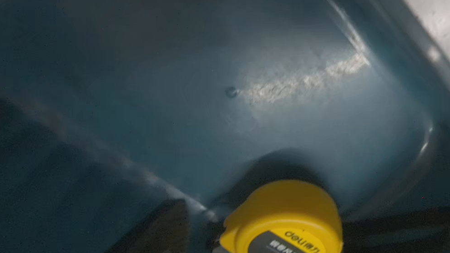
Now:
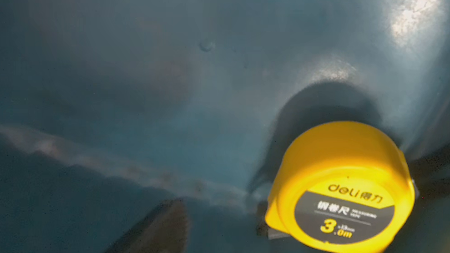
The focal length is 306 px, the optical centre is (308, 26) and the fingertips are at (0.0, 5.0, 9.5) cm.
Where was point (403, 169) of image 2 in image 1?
[339, 233]
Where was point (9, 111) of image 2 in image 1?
[31, 81]
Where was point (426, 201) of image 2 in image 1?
out of view
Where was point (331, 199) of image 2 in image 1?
[283, 241]
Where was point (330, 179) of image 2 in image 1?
[289, 228]
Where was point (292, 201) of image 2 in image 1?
[253, 234]
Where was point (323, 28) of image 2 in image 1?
[314, 111]
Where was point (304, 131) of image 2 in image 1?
[275, 180]
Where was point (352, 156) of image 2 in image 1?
[309, 214]
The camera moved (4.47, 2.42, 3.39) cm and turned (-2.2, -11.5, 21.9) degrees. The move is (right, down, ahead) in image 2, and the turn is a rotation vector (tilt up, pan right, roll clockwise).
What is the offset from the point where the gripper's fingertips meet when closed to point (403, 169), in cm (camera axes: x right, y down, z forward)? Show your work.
Same point in image 1: (339, 233)
Lens distortion: small, but non-square pixels can throw off triangulation
Estimated depth ≈ 12.2 cm
Right of the camera ≈ 3.8 cm
Down from the camera ≈ 5.3 cm
Offset = (right, down, depth) − fingertips = (3.8, 5.3, 12.2) − (0.0, 5.0, 9.5) = (3.8, 0.3, 2.7) cm
Between the fingers? no
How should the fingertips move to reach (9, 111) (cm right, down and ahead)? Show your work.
Same point in image 1: (31, 81)
Lens distortion: small
Without the rotation = (31, 81) rotated by (2.2, 11.5, -21.9) degrees = (159, 138)
Parallax in x = 159 − 9 = 150 px
Pixels from centre = 159 − 308 = -149 px
Depth = (focal length × move right − pixels from centre × move ahead) / parallax = (306 × 4.47 − (-149) × 3.39) / 150 = (1367.82 − (-505.11)) / 150 = 1872.93 / 150 = 12.5 cm
Right of the camera ≈ -12.3 cm
Down from the camera ≈ 3.2 cm
Offset = (right, down, depth) − fingertips = (-12.3, 3.2, 12.5) − (0.0, 5.0, 9.5) = (-12.3, -1.8, 3.0) cm
Between the fingers? no
